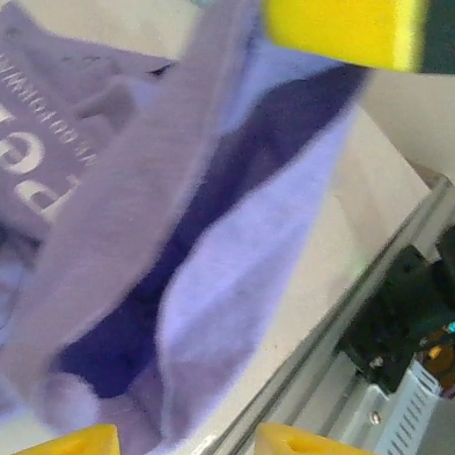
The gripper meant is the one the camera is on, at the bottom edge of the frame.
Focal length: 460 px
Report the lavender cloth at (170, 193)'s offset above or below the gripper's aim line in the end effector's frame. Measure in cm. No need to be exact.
4cm up

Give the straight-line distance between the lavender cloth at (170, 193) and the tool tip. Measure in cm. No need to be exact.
Roughly 6cm

